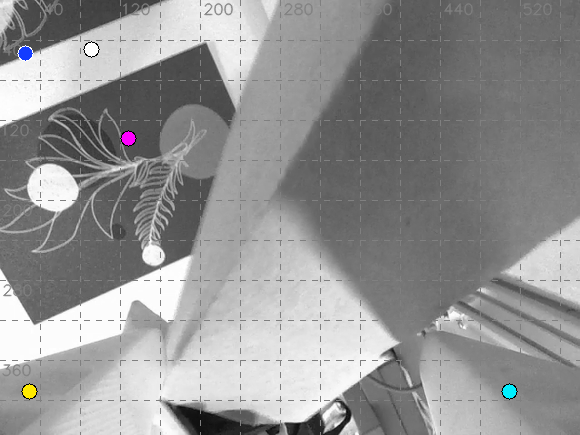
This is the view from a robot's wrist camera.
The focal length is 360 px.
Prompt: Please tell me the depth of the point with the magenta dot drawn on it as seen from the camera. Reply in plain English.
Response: Roughly 777 mm from the viewpoint.

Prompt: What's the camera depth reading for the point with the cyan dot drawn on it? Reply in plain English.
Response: Maybe 62 mm.

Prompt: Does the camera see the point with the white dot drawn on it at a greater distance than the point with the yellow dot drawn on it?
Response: Yes

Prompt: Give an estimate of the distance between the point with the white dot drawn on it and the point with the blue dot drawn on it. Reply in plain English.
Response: Around 128 mm.

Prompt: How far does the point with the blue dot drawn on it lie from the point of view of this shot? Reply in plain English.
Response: Its depth is about 730 mm.

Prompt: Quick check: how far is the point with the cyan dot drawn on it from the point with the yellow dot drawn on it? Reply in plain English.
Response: The distance is about 86 mm.

